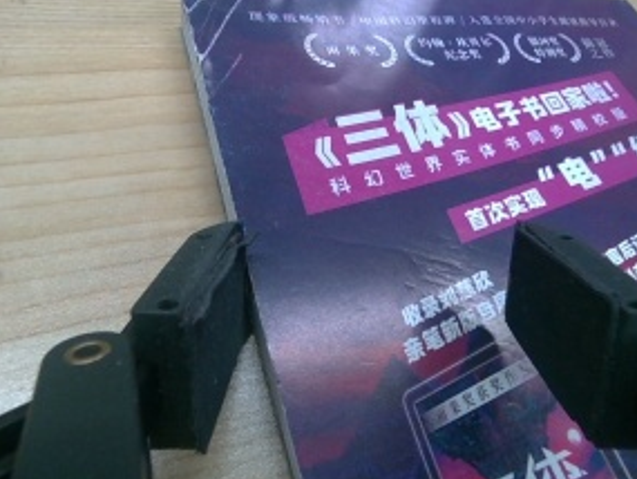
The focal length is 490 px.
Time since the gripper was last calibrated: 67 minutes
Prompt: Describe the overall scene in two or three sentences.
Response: A dark purple book or magazine with Chinese text on its cover lies on a light wooden surface. Magenta banners with white lettering run diagonally across the cover. Black gripper fingers reach in from the left and right sides of the view.

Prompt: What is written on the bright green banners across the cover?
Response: The banners on the cover are magenta, not green, and they carry white Chinese text.

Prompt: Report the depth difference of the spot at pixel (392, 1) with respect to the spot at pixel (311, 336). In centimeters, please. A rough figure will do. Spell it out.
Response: Six centimetres

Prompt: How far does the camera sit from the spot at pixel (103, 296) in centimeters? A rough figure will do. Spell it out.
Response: Eleven centimetres

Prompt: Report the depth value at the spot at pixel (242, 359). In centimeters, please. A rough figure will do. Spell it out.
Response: Ten centimetres

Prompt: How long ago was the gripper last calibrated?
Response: The gripper was last calibrated 67 minutes ago.

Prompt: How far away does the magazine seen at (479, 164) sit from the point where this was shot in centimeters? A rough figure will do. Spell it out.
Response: Thirteen centimetres

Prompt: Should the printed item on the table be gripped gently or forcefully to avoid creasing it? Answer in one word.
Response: Gently

